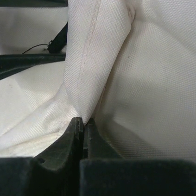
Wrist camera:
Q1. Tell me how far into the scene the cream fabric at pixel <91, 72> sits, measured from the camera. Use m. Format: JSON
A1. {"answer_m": 0.118}

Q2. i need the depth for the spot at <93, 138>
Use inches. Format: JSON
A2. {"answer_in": 3.9}

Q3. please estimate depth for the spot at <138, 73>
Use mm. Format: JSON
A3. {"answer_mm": 116}

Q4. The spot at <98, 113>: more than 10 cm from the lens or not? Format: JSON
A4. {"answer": true}

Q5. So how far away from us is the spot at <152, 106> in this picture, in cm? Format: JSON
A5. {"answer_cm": 11.3}

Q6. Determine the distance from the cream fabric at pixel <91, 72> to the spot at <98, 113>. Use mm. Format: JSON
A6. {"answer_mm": 32}

